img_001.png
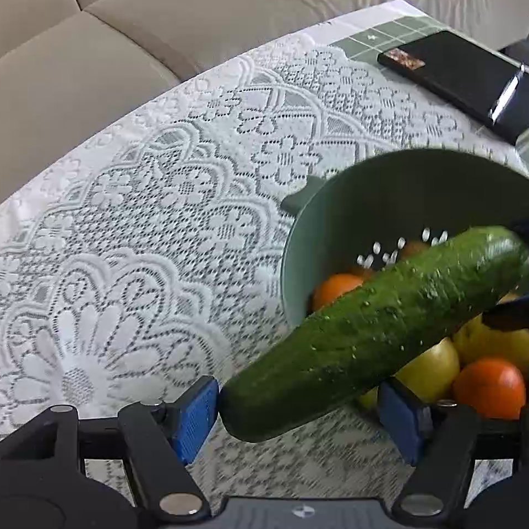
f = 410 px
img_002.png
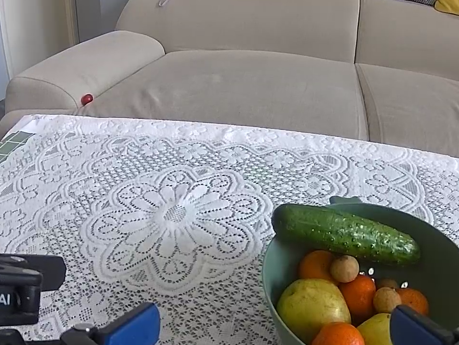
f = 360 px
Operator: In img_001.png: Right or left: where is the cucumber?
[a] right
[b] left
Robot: [a] right
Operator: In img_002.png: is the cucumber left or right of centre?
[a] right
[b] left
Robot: [a] right
